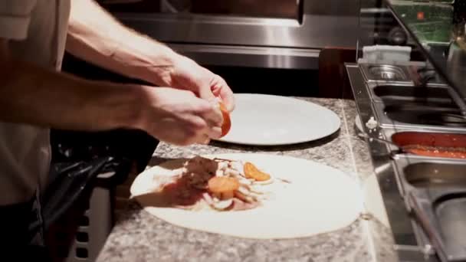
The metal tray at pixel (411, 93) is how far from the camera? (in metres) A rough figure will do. 1.6 m
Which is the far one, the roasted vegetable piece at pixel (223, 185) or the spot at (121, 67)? the spot at (121, 67)
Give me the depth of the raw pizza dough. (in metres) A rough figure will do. 1.3 m
